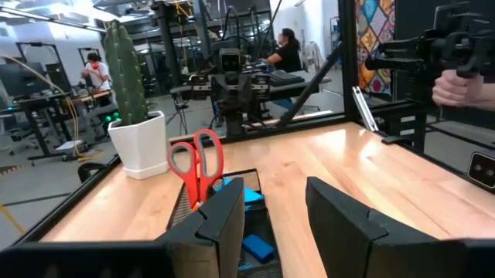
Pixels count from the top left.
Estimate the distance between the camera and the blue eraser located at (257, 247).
about 325 millimeters

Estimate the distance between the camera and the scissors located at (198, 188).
about 326 millimeters

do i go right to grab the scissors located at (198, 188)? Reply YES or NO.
NO

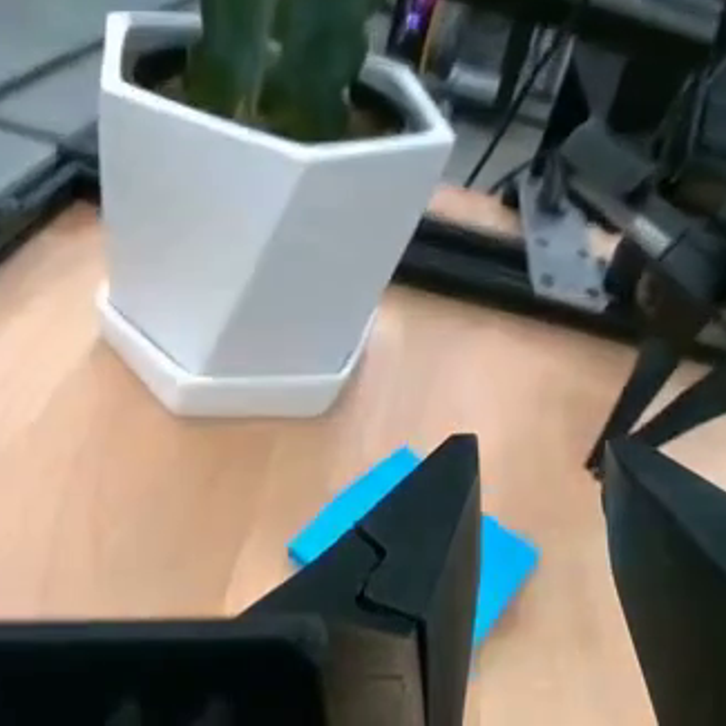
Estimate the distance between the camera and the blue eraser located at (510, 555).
about 293 millimeters

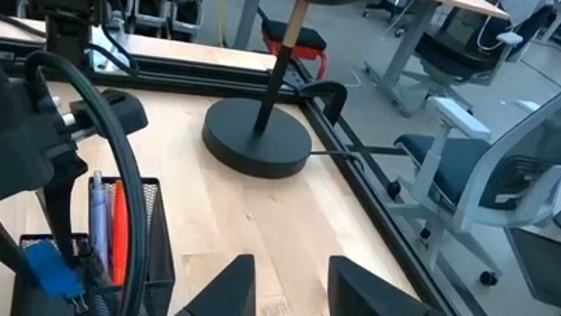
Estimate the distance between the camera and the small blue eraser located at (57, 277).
about 268 millimeters

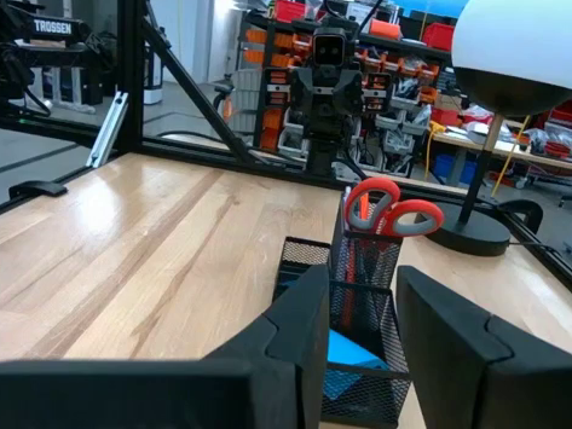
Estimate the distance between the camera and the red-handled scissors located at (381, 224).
about 325 millimeters

